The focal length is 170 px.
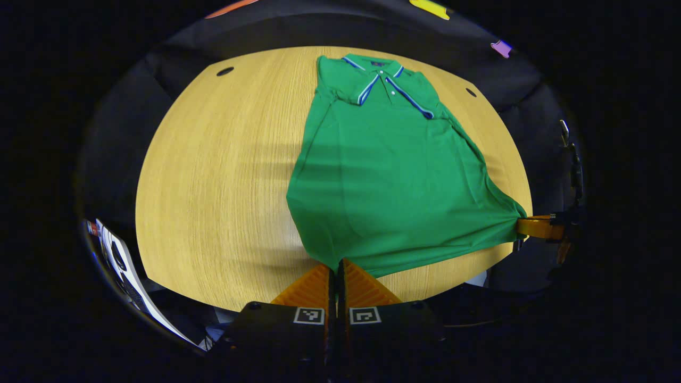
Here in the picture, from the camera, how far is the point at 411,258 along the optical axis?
19.9 centimetres

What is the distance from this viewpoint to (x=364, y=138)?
0.784 ft

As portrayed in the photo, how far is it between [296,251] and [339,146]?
170 mm

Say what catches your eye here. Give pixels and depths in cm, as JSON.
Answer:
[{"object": "round light-wood desk", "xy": [212, 176], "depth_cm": 20.1}, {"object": "green short-sleeved polo shirt", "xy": [388, 176], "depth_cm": 22.9}]

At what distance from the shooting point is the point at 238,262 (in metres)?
0.180

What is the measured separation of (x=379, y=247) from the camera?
0.198 metres

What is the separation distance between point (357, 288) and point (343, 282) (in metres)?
0.013

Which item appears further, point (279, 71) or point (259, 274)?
point (279, 71)

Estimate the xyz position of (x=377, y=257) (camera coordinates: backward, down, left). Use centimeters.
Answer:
(-19.6, 8.9, -4.9)

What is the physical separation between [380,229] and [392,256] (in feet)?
0.143

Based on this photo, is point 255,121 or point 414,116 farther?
point 414,116

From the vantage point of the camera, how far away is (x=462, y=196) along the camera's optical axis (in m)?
0.238

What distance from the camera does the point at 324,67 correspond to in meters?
0.288

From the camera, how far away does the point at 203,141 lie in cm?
21.2

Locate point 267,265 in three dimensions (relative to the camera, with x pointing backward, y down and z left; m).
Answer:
(-0.186, 0.101, 0.090)

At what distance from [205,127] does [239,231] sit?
0.780ft

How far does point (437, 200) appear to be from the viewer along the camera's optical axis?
22.8 cm

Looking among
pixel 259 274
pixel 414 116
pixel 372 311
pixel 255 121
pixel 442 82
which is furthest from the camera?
pixel 442 82
